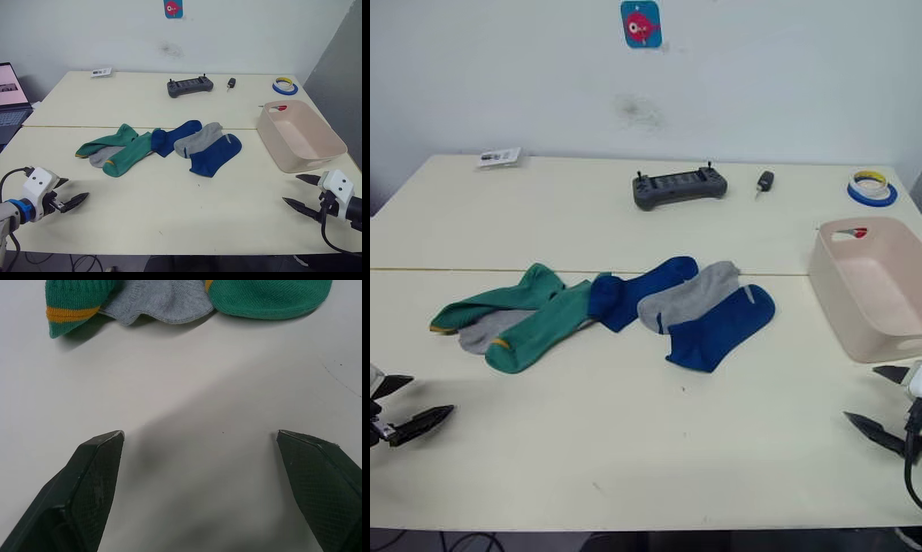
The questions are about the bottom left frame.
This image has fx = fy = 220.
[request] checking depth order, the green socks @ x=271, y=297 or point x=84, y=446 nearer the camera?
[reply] That's point x=84, y=446.
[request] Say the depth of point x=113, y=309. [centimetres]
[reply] The depth is 13.9 centimetres.
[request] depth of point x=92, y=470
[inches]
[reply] About 2.7 inches.
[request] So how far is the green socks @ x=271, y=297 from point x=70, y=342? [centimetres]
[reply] About 12.6 centimetres, straight-line.
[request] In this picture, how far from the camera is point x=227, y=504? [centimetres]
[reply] 9.8 centimetres.
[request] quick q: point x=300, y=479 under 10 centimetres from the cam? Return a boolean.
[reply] True
